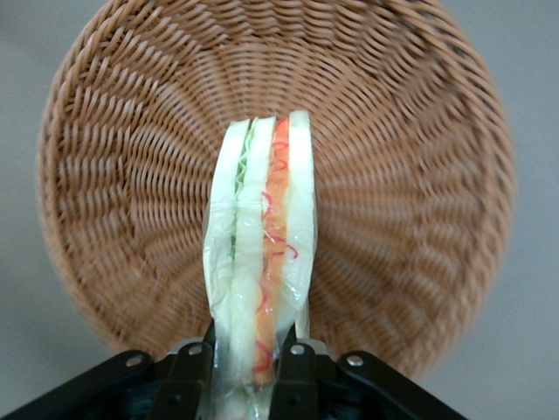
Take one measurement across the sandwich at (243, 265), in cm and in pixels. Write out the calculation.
Physical size ~ 4.7 cm
Edge pixels: (203, 265), (313, 265)
Apparent size = 313 - 203 = 110 px
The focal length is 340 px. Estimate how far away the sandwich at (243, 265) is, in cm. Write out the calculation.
Depth = focal length * physical size / apparent size = 340 * 4.7 / 110 = 14.5 cm
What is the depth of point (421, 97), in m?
0.206
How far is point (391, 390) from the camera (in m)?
0.095
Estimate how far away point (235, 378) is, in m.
0.128
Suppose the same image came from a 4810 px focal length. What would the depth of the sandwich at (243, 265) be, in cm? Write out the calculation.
Depth = focal length * physical size / apparent size = 4810 * 4.7 / 110 = 205.5 cm
